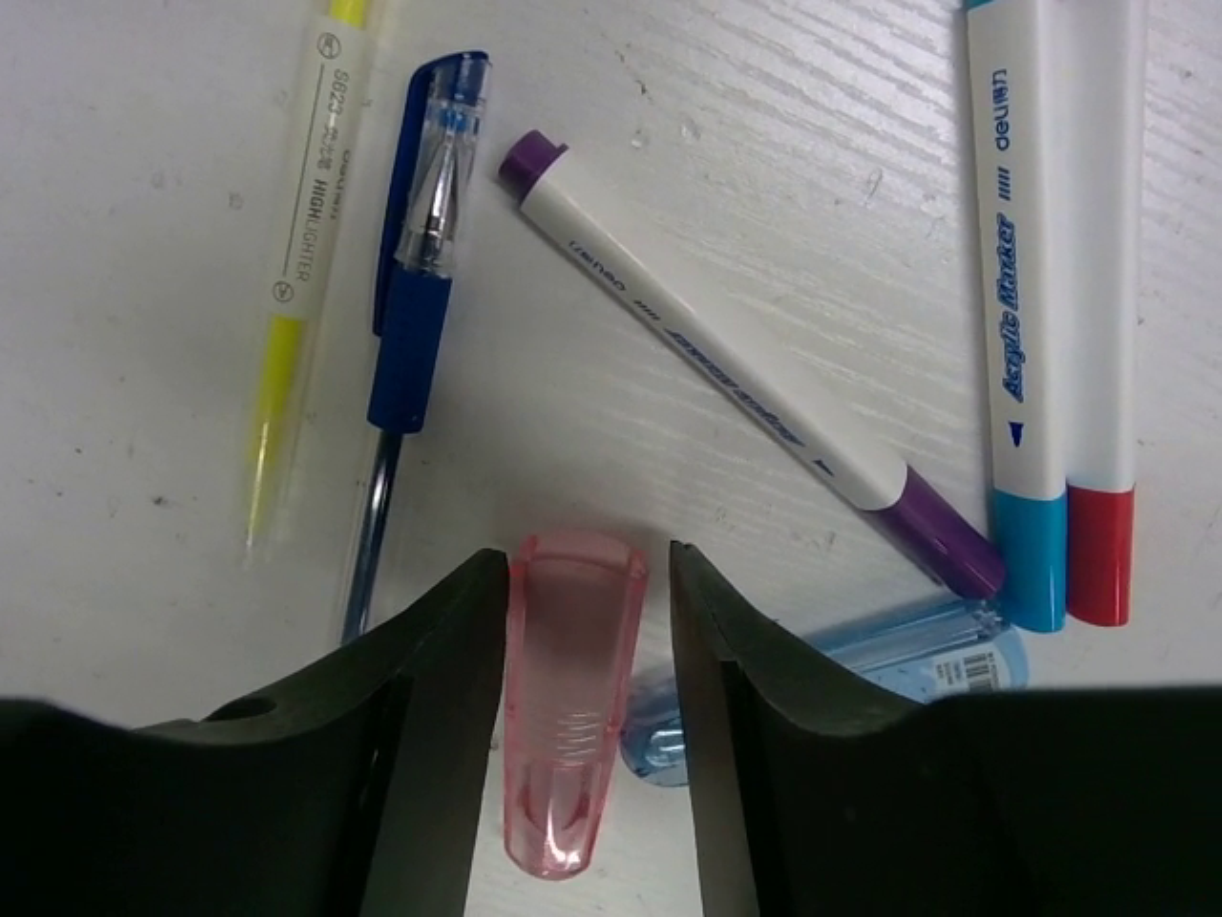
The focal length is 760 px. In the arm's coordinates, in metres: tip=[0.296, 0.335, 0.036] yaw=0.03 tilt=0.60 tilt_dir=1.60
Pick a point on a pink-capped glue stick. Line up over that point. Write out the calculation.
Pink-capped glue stick: pixel (575, 581)
Where the gripper would land: (588, 561)
Gap right in the picture ≈ -0.003 m
Gap up in the picture ≈ -0.004 m
Picture right, in the arm's axes = (cos(yaw), sin(yaw)) = (cos(0.03), sin(0.03)) = (1.000, 0.030)
Picture up, in the arm's axes = (-sin(yaw), cos(yaw)) = (-0.030, 1.000)
Move = gap right × picture right + gap up × picture up = -0.003 × (1.000, 0.030) + (-0.004) × (-0.030, 1.000) = (-0.003, -0.004) m
New position = tip + move = (0.296, 0.335) + (-0.003, -0.004) = (0.293, 0.331) m
Length of the move = √((-0.003)² + (-0.004)²) = 0.005 m
Lined up already (within 0.02 m)? 0.005 < 0.02, so yes
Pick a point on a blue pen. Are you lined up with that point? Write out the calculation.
Blue pen: pixel (443, 113)
Where the gripper would land: (588, 561)
Gap right in the picture ≈ -0.022 m
Gap up in the picture ≈ 0.081 m
Picture right, in the arm's axes = (cos(yaw), sin(yaw)) = (cos(0.03), sin(0.03)) = (1.000, 0.030)
Picture up, in the arm's axes = (-sin(yaw), cos(yaw)) = (-0.030, 1.000)
Move = gap right × picture right + gap up × picture up = -0.022 × (1.000, 0.030) + 0.081 × (-0.030, 1.000) = (-0.024, 0.080) m
New position = tip + move = (0.296, 0.335) + (-0.024, 0.080) = (0.272, 0.415) m
Length of the move = √((-0.024)² + 0.080²) = 0.084 m
Lined up (within 0.02 m)? 0.084 ≥ 0.02, so no
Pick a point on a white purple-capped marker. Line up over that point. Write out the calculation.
White purple-capped marker: pixel (566, 201)
Where the gripper would land: (588, 561)
Gap right in the picture ≈ -0.002 m
Gap up in the picture ≈ 0.067 m
Picture right, in the arm's axes = (cos(yaw), sin(yaw)) = (cos(0.03), sin(0.03)) = (1.000, 0.030)
Picture up, in the arm's axes = (-sin(yaw), cos(yaw)) = (-0.030, 1.000)
Move = gap right × picture right + gap up × picture up = -0.002 × (1.000, 0.030) + 0.067 × (-0.030, 1.000) = (-0.004, 0.067) m
New position = tip + move = (0.296, 0.335) + (-0.004, 0.067) = (0.292, 0.402) m
Length of the move = √((-0.004)² + 0.067²) = 0.067 m
Lined up already (within 0.02 m)? 0.067 ≥ 0.02, so no
